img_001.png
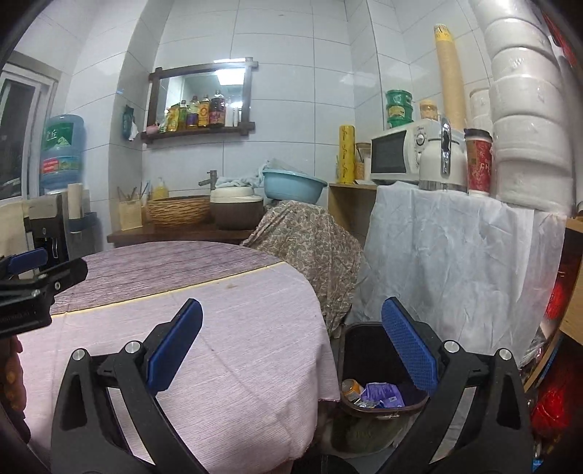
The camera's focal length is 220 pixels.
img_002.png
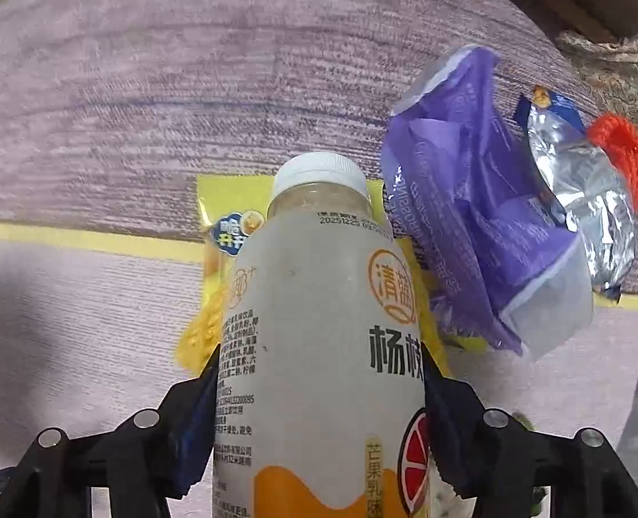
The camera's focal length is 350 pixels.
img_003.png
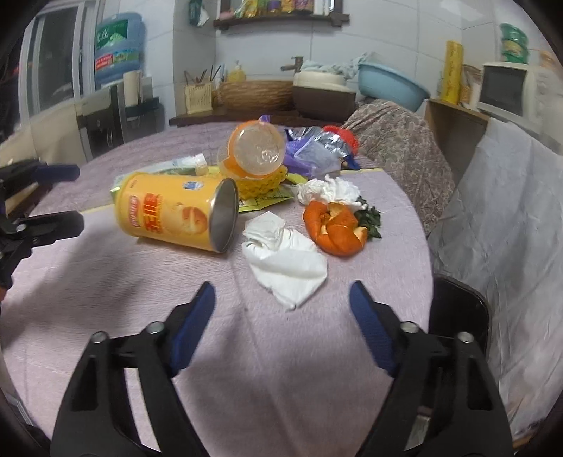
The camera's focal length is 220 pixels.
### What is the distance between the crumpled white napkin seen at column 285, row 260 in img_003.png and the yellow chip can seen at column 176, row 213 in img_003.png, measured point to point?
0.095 meters

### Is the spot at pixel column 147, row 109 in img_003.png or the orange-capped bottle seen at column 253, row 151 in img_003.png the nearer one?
the orange-capped bottle seen at column 253, row 151 in img_003.png

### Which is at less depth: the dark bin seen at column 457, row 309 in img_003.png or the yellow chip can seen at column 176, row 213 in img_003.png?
the yellow chip can

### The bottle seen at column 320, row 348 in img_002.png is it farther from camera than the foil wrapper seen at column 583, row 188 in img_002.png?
no

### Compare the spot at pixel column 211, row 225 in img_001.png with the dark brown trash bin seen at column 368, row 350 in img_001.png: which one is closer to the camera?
the dark brown trash bin seen at column 368, row 350 in img_001.png

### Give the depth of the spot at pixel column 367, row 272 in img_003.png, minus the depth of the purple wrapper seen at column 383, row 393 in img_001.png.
-0.294 meters

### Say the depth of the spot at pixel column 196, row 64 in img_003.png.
0.877 meters

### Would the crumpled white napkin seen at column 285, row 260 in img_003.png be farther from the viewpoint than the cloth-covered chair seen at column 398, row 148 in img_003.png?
no

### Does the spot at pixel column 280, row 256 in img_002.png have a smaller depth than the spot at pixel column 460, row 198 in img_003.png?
yes

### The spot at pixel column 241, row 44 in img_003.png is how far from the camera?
0.929 meters

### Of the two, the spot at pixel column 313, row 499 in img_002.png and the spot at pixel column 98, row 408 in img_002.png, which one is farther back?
the spot at pixel column 98, row 408 in img_002.png

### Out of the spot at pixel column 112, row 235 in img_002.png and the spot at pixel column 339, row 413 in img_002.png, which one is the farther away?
the spot at pixel column 112, row 235 in img_002.png

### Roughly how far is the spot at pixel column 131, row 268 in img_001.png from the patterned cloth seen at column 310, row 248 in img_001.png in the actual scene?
0.749 meters

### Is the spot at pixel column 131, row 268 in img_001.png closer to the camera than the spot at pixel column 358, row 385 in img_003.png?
no

